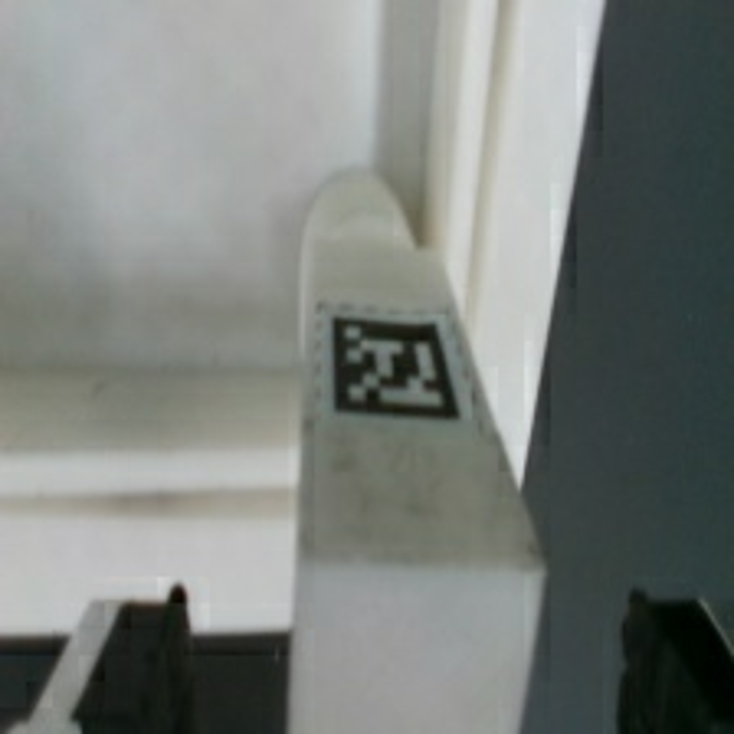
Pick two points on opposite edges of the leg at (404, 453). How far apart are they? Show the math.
Real size ≈ 3.1 cm
Edge pixels: (302, 451), (505, 456)
Size in pixels = sqrt((505 - 302)^2 + (456 - 451)^2) = 203 px
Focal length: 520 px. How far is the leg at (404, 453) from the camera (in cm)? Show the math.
Depth = focal length * real size / size in pixels = 520 * 3.1 / 203 = 7.9 cm
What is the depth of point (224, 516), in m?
0.14
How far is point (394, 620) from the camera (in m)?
0.07
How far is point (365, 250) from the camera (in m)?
0.12
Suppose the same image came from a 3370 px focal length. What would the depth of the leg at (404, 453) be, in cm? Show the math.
Depth = focal length * real size / size in pixels = 3370 * 3.1 / 203 = 51.5 cm
